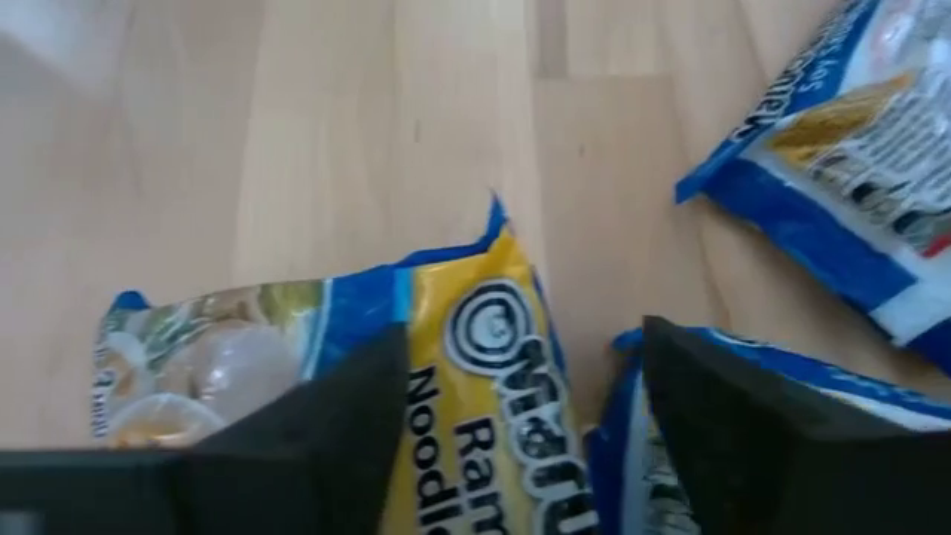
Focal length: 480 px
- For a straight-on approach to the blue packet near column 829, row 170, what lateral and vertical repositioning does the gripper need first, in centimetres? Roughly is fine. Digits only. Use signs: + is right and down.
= 8, -4
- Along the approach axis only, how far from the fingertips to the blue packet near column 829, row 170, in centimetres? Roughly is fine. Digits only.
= 3
